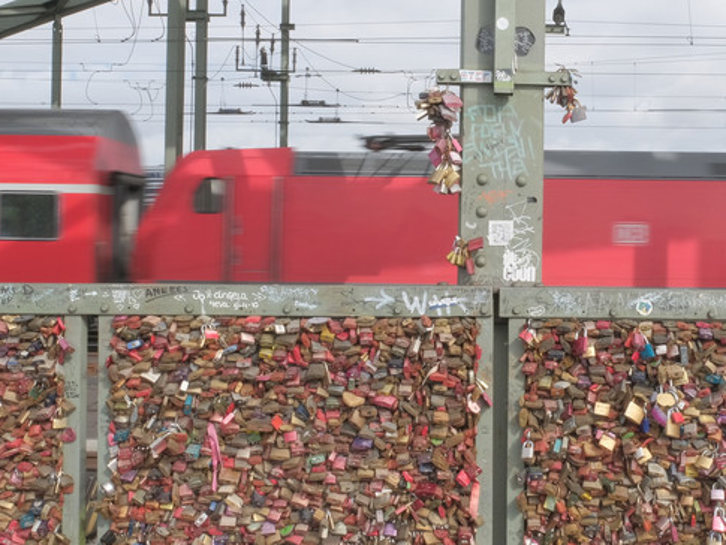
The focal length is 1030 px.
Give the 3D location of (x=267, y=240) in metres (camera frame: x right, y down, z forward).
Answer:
(-1.40, -0.49, 15.82)

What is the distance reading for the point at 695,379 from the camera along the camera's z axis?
3420mm

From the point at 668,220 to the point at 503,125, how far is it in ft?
37.9

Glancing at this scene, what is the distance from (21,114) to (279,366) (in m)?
14.8

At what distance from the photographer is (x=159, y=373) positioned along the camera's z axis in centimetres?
371

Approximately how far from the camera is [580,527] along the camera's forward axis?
137 inches

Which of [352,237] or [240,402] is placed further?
[352,237]

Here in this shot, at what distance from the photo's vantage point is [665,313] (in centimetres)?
345

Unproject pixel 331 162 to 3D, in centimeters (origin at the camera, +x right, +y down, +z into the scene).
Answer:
(-45, -167, 1578)

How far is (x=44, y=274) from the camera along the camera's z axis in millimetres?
17088

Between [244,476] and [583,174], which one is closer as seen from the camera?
[244,476]

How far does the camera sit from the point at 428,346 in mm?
3581

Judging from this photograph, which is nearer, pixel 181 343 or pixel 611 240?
pixel 181 343

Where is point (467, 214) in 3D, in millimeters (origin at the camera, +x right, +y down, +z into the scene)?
(443, -242, 4302)

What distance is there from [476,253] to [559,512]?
119 cm

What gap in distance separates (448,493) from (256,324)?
34.7 inches

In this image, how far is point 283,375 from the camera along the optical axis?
11.9 feet

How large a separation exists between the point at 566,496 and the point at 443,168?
1.52 metres

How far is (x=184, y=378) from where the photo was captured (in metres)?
3.69

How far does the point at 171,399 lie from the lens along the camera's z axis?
3.70m

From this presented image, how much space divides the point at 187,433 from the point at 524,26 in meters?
2.18
